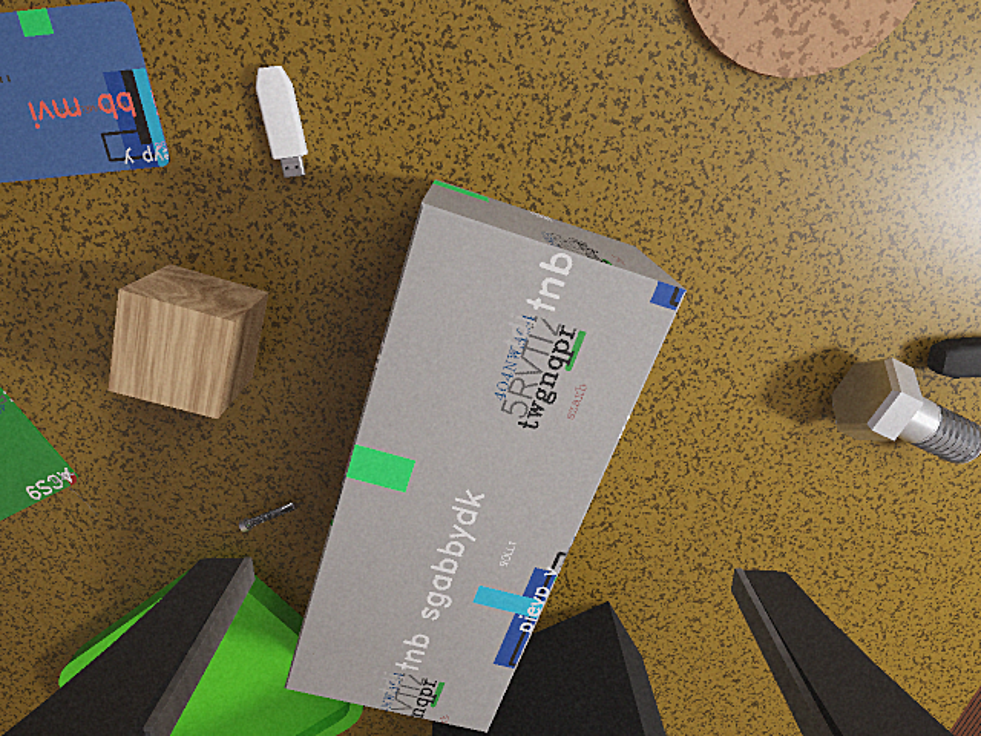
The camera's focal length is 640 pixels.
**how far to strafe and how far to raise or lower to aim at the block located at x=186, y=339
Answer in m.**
0.108 m to the left and 0.002 m up

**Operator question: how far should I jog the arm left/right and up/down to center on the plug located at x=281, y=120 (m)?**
0.077 m to the left and 0.074 m up

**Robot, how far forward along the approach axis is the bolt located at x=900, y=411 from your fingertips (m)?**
0.138 m

